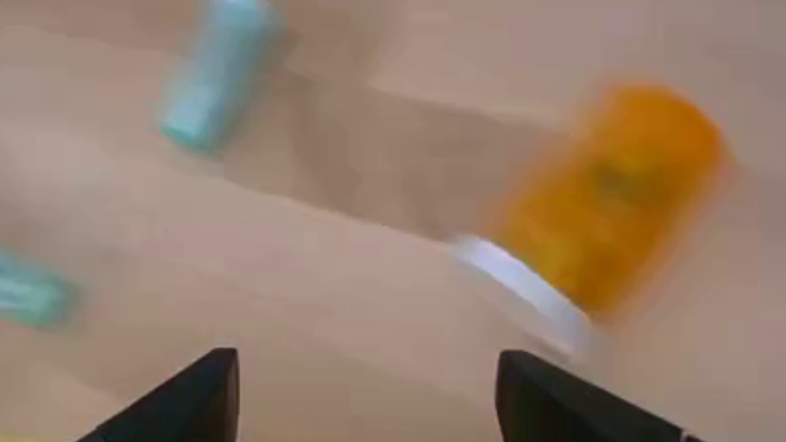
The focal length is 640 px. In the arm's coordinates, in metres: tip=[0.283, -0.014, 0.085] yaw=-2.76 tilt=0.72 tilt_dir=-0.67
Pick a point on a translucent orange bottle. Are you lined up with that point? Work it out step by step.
Translucent orange bottle: at (582, 226)
Spot straight below the gripper: (481, 399)
Error right in the picture ≈ 0.034 m
Error up in the picture ≈ 0.047 m
Picture right, in the arm's axes = (cos(yaw), sin(yaw)) = (cos(-2.76), sin(-2.76)) = (-0.928, -0.372)
Picture up, in the arm's axes = (-sin(yaw), cos(yaw)) = (0.372, -0.928)
Move = error right * picture right + error up * picture up = 0.034 * (-0.928, -0.372) + 0.047 * (0.372, -0.928) = (-0.014, -0.056) m
Goal = tip + move = (0.283, -0.014) + (-0.014, -0.056) = (0.269, -0.070) m
Length of the move = sqrt((-0.014)^2 + (-0.056)^2) = 0.058 m
Lined up (within 0.02 m)? 0.058 >= 0.02, so no
